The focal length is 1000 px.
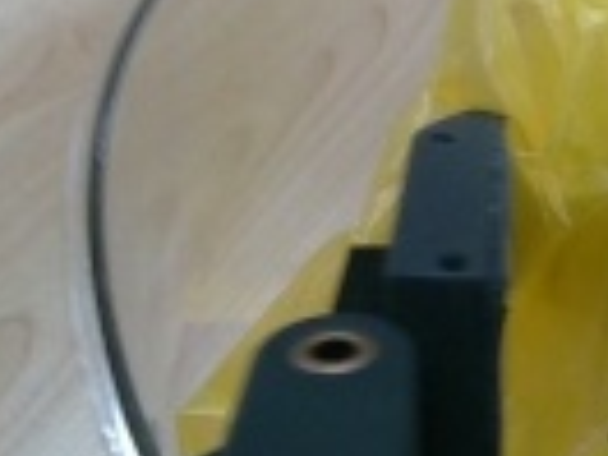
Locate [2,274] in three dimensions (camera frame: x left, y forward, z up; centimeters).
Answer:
(7.6, 28.1, -1.1)

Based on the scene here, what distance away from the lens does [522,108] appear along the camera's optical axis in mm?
109

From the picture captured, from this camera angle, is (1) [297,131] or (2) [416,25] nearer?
(1) [297,131]

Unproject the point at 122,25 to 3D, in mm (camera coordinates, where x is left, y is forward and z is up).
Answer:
(58, 344, 68)

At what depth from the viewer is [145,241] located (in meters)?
0.291

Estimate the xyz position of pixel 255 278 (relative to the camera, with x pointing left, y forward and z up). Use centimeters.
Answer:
(1.2, 28.7, -1.3)

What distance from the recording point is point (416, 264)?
0.077 meters

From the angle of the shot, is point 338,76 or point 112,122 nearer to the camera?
point 112,122

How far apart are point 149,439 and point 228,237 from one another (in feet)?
0.210

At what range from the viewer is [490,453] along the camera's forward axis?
7.9 centimetres

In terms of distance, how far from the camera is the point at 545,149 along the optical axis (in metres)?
0.106

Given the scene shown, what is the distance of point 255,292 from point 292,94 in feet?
0.257

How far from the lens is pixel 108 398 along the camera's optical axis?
0.856 feet

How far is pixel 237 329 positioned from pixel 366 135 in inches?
3.25

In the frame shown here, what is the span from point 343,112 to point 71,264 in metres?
0.098

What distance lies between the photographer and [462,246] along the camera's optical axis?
0.078 metres

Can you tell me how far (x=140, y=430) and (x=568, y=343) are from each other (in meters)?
0.161

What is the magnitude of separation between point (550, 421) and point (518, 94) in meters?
0.040

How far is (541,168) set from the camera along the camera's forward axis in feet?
0.348

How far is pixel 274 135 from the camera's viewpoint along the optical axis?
1.051 feet
